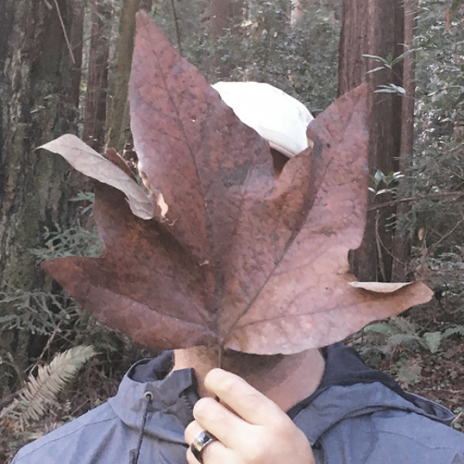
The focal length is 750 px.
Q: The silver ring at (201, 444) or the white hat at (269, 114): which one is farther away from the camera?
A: the white hat
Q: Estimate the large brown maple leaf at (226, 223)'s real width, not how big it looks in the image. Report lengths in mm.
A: 277 mm
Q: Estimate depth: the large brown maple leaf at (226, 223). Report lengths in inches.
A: 21.8 in
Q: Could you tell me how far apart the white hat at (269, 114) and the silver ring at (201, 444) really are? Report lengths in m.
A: 0.291 m
